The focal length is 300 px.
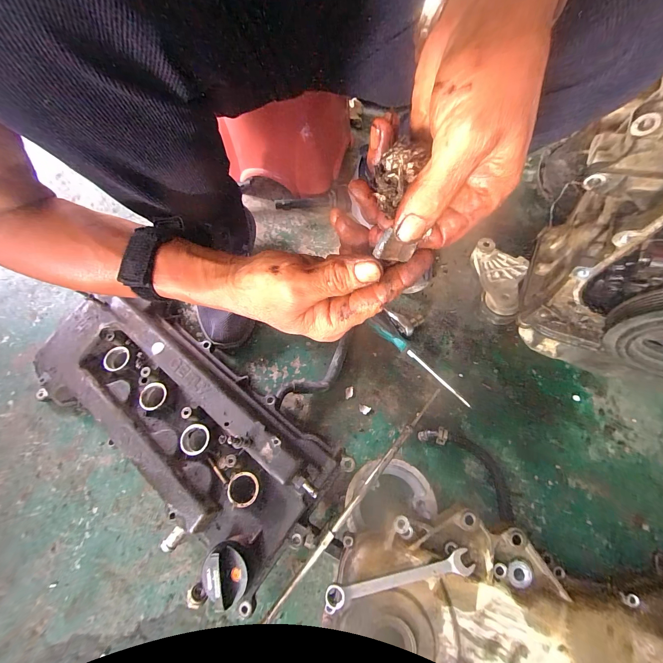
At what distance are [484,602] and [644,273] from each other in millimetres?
374

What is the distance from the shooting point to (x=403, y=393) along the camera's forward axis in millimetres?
477

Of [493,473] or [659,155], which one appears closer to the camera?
[659,155]

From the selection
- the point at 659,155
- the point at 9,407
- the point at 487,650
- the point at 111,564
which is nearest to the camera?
the point at 659,155

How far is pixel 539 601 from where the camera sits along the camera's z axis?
33.4 centimetres

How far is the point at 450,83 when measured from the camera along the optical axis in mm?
130

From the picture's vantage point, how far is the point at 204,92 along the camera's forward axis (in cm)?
25.7

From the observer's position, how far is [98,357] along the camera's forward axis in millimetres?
422

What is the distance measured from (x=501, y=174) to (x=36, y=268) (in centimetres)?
32.2

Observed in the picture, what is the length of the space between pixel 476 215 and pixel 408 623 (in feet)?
1.32

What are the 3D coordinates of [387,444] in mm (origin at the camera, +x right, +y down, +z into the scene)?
(84, 169, 447)

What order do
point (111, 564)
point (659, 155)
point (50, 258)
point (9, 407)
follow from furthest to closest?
point (9, 407), point (111, 564), point (659, 155), point (50, 258)

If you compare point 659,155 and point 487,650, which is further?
point 487,650

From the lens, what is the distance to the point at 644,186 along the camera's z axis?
28.6 cm

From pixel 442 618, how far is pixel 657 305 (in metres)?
0.38

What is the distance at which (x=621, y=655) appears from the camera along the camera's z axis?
314 millimetres

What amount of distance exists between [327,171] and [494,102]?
1.666ft

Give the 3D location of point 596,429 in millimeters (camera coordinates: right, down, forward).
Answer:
(406, 150, 458)

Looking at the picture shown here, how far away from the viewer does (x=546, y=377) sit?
486mm

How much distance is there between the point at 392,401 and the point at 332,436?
0.11 m

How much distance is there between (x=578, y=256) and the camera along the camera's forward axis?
34.7 centimetres

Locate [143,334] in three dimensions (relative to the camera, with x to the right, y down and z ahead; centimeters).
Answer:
(-25.9, 0.4, 41.1)

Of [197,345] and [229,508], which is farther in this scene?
[197,345]
